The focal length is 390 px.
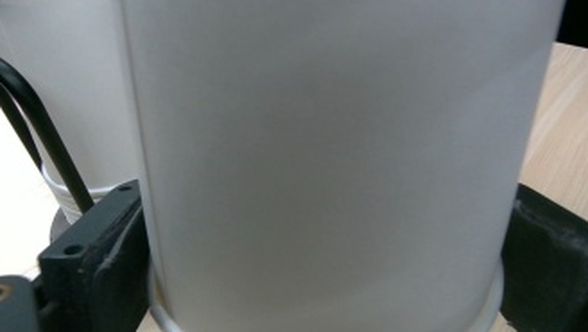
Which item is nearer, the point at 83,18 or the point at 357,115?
the point at 357,115

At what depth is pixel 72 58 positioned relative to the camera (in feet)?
0.485

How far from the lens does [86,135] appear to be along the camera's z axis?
16.4 centimetres

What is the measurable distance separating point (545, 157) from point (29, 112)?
30.6 cm

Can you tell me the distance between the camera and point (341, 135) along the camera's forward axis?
0.046 meters

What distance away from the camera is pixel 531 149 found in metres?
0.285

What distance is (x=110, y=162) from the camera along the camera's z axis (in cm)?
17.4

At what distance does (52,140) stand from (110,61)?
4.0 centimetres

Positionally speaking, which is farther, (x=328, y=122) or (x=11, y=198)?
(x=11, y=198)

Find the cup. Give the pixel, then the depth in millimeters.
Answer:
(334, 131), 46 millimeters

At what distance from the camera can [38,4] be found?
13.5 centimetres

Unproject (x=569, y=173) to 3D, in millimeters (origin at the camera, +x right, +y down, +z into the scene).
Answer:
(184, 5, 263)

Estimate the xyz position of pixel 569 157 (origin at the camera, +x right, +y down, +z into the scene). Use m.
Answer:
(0.194, -0.006, 0.277)

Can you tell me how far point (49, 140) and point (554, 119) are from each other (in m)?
0.347

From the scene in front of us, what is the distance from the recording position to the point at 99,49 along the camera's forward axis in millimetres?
152

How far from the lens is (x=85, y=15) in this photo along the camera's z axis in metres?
0.144

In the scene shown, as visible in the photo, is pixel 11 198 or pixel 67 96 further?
pixel 11 198

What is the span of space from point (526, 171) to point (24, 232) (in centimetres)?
32.5
